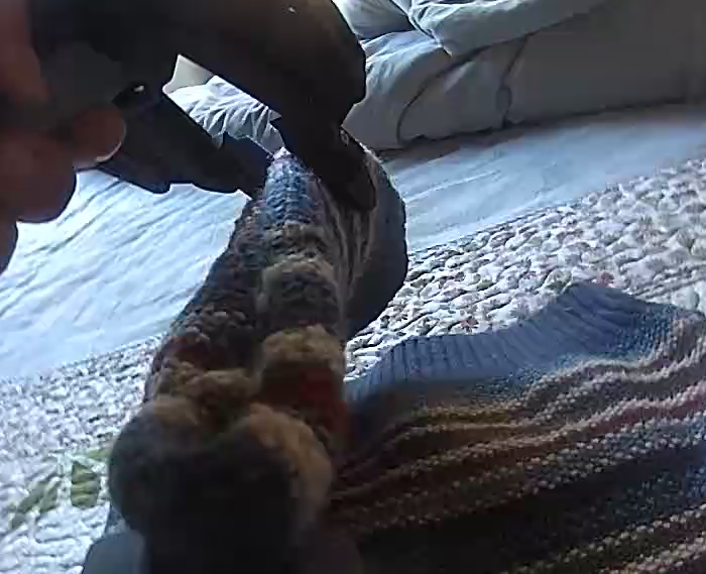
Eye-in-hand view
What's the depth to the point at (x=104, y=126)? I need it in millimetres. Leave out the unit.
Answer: 129
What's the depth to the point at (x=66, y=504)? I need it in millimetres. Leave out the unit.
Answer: 413
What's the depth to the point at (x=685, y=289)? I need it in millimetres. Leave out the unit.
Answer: 361
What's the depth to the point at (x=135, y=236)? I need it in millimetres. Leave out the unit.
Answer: 921
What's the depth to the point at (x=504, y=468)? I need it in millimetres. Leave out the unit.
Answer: 253
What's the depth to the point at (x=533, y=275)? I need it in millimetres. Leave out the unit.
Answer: 439
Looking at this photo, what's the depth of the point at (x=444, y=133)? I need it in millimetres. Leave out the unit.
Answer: 747
